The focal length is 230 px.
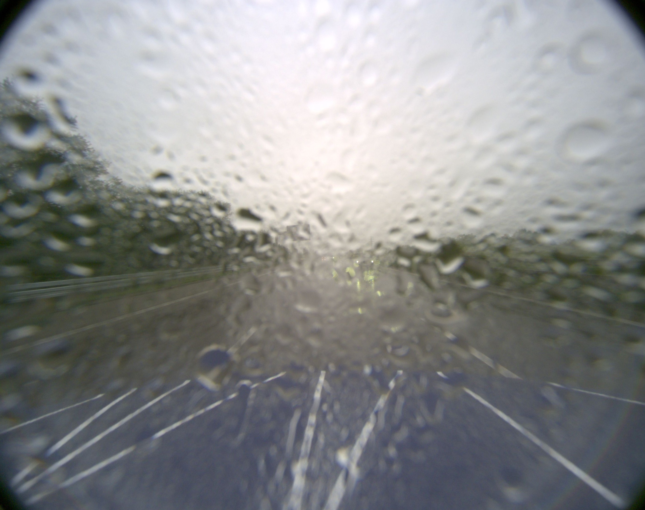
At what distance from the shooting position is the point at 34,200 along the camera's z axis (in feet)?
42.7

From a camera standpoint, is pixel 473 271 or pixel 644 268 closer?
pixel 644 268

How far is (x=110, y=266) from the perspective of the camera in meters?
13.6

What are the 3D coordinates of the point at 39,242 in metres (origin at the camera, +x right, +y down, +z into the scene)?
(-14.27, -0.77, 11.37)

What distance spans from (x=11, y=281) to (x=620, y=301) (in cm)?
2219

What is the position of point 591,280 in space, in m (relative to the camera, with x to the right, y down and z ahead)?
(7.37, 0.64, 6.24)

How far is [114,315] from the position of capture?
6.97 meters

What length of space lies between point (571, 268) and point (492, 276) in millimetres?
2970

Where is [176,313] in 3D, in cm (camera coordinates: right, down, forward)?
(-449, 171, 689)

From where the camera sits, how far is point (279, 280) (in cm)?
1543

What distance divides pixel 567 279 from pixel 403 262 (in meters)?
14.5

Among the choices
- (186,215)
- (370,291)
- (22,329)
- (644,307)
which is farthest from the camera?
(186,215)

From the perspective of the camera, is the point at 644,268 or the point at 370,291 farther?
the point at 370,291

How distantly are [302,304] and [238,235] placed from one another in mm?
44862

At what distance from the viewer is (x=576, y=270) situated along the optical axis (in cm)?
736

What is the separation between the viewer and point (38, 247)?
10.8m

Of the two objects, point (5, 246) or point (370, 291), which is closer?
point (370, 291)

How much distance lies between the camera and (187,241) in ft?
102

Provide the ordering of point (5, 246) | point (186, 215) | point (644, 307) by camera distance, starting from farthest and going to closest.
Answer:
point (186, 215)
point (5, 246)
point (644, 307)

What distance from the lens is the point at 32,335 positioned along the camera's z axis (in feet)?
17.3

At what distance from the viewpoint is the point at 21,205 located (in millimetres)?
11933

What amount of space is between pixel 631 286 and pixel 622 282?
0.39 m

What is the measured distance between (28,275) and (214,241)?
25.8m
